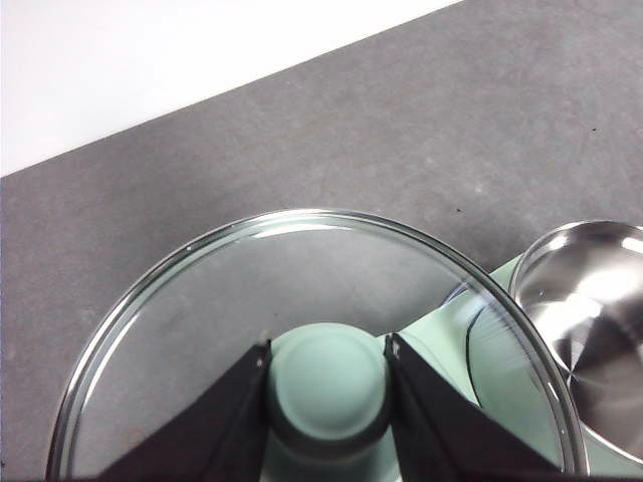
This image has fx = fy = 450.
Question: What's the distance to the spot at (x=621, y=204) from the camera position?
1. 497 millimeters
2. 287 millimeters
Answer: 1

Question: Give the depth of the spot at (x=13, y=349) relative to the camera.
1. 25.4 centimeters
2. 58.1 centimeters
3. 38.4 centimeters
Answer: 3

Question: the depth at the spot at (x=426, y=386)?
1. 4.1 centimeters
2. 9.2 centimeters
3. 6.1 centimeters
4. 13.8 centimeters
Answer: 2

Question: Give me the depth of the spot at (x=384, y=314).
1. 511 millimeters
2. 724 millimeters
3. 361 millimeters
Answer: 3

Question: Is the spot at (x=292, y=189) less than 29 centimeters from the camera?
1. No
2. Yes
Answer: 1

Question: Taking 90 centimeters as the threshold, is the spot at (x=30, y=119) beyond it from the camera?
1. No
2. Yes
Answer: 1

